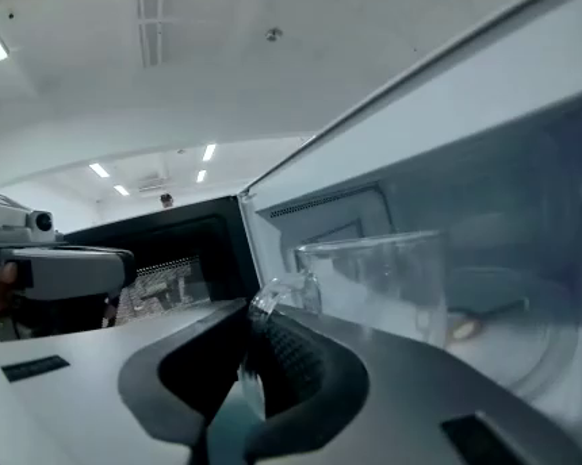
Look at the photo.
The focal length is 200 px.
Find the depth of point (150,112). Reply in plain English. Judging by eye, point (150,112) is 1.90 m from the camera.
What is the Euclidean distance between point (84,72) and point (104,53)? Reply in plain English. Between point (84,72) and point (104,53), the distance is 0.45 m.
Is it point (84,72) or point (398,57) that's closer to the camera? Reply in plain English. In this photo, of point (84,72) and point (398,57), the one closer to the camera is point (84,72).
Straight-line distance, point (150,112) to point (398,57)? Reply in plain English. Point (150,112) and point (398,57) are 4.64 m apart.
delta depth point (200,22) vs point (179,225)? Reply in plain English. The extra depth of point (200,22) over point (179,225) is 1.32 m.
